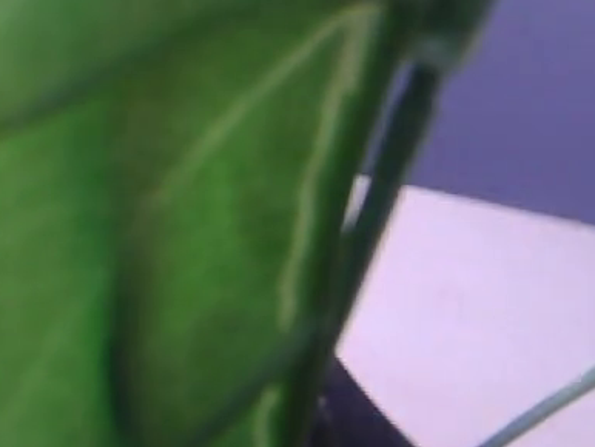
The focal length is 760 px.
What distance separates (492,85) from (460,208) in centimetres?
25.2

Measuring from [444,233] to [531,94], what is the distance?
0.957 ft

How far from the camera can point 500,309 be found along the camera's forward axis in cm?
51.7

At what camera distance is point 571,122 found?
79.4 centimetres

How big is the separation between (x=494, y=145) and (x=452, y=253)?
29.3 centimetres

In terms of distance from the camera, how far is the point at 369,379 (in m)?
0.461

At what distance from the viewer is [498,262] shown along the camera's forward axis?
548 millimetres

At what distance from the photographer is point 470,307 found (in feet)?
1.689

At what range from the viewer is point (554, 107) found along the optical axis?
0.788 metres

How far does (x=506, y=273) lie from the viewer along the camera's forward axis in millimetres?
542

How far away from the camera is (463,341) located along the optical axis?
49.4 centimetres

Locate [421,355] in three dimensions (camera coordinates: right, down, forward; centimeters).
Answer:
(7.5, 8.0, 48.1)

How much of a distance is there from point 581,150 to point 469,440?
0.459m

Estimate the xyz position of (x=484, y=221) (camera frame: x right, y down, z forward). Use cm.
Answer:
(13.8, -0.2, 57.8)
